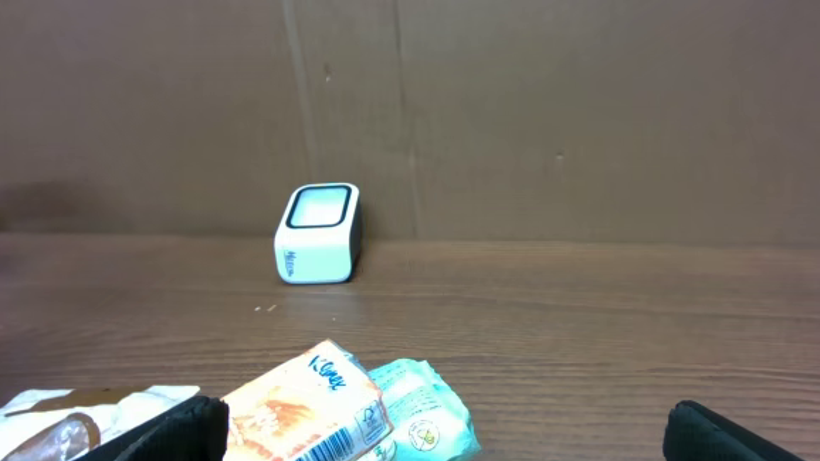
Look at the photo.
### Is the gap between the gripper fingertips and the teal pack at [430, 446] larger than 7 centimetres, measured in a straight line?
Yes

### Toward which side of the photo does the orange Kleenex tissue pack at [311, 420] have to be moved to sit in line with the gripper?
Right

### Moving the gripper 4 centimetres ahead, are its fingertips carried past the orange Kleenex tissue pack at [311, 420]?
No

